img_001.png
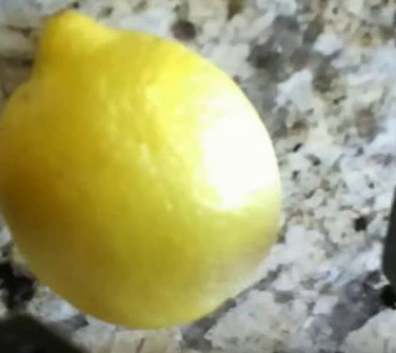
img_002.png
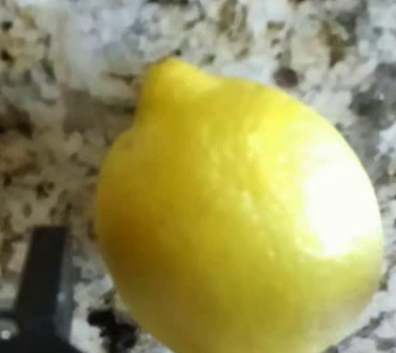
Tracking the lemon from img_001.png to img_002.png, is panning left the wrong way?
yes
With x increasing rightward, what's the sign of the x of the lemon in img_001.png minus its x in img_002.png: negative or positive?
negative
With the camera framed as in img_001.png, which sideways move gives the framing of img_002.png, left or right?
left
